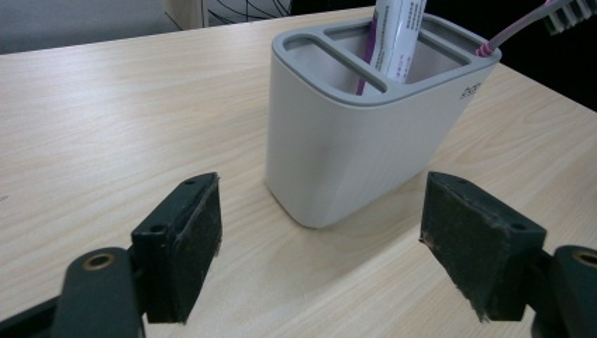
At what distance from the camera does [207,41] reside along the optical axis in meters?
0.390

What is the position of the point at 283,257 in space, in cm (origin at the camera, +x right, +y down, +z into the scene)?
(-1.0, 5.8, 20.2)

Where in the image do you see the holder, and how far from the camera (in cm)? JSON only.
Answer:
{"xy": [359, 133], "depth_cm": 15.1}

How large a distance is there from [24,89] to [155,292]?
1.039 feet

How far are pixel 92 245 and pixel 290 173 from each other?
0.130 meters

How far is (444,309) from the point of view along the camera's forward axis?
0.195m

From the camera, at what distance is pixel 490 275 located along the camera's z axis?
0.234 ft

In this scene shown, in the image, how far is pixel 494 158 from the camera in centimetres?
31.5

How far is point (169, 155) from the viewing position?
248 millimetres

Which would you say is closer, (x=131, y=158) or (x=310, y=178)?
(x=310, y=178)

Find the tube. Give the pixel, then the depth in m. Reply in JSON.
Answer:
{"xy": [399, 35], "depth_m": 0.194}

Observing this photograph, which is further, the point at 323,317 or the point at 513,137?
the point at 513,137

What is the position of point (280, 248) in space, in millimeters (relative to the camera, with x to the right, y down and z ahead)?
(-12, 53, 206)

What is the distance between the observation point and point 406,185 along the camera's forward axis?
26.8cm

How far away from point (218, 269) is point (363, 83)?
14.2 cm

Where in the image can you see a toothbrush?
[520,27]

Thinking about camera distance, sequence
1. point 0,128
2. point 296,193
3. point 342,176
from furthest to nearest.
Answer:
point 0,128 → point 296,193 → point 342,176

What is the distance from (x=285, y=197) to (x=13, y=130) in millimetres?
223

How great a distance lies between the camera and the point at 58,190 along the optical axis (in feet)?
0.686

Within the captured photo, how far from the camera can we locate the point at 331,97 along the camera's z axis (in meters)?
0.138
